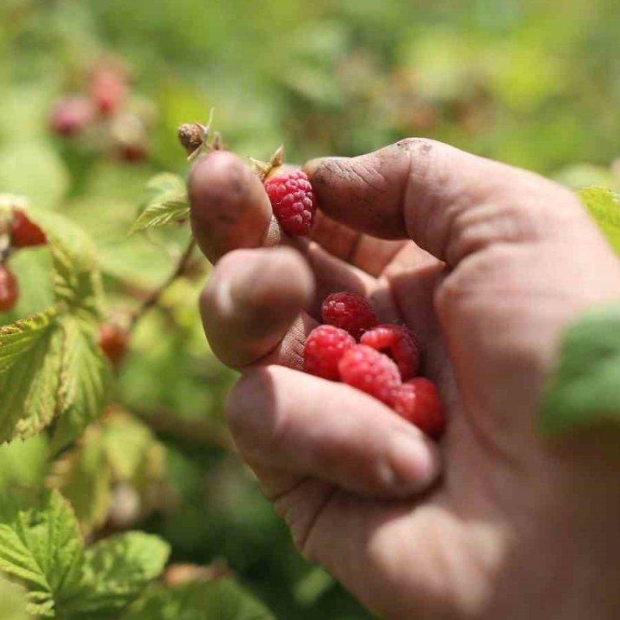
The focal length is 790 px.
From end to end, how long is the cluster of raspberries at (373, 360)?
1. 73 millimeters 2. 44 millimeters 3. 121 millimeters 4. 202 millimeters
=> 2. 44 millimeters
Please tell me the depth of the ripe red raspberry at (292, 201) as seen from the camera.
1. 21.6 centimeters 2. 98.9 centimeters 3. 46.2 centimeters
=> 1. 21.6 centimeters
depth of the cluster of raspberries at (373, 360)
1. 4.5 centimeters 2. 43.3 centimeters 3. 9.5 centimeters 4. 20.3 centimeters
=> 4. 20.3 centimeters
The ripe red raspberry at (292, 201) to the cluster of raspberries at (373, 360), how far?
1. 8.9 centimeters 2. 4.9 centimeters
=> 2. 4.9 centimeters
